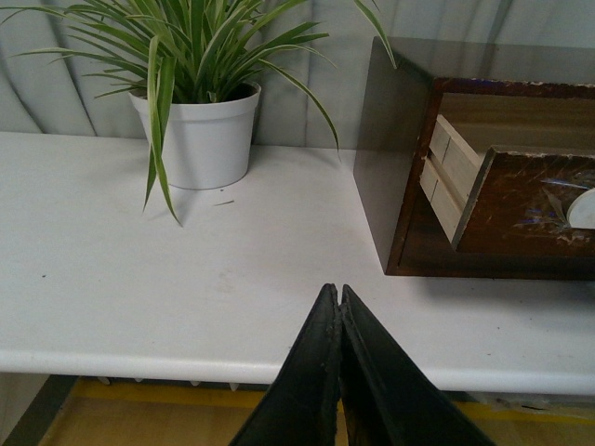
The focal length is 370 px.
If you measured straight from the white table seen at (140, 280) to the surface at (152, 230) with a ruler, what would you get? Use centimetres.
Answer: As the crow flies, the white table seen at (140, 280) to the surface at (152, 230) is 8.9 centimetres.
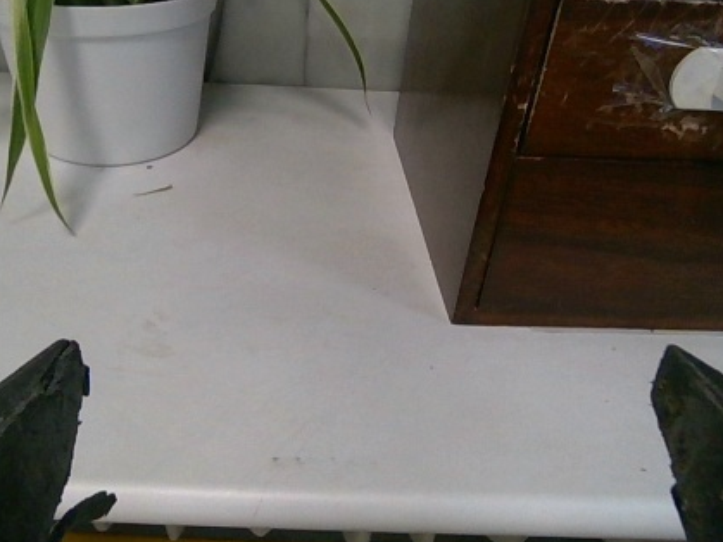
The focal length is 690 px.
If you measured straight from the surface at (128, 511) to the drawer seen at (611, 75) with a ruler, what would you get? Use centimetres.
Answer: As the crow flies, the surface at (128, 511) to the drawer seen at (611, 75) is 29.5 centimetres.
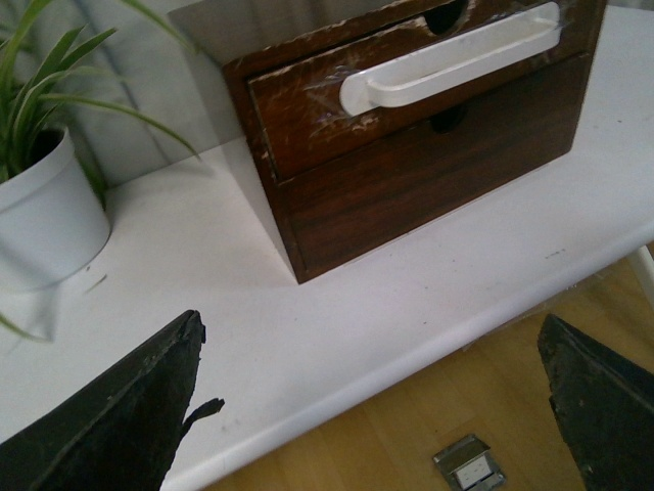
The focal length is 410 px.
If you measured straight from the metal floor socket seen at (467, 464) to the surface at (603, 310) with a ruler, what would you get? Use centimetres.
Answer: As the crow flies, the metal floor socket seen at (467, 464) to the surface at (603, 310) is 55.1 centimetres.
